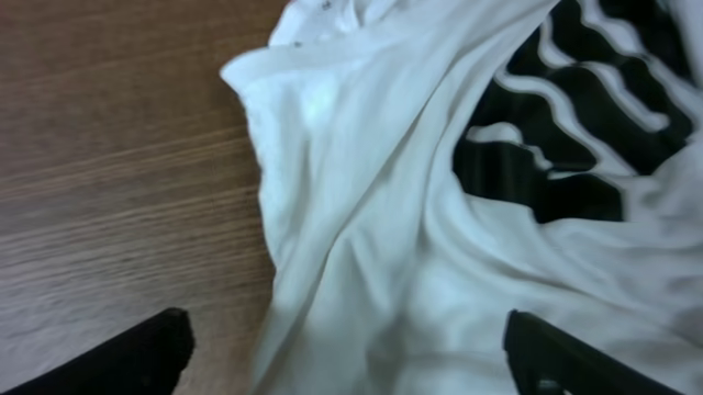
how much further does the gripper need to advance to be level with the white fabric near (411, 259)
39 millimeters.
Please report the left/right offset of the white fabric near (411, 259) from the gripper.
Right: 23 millimeters.
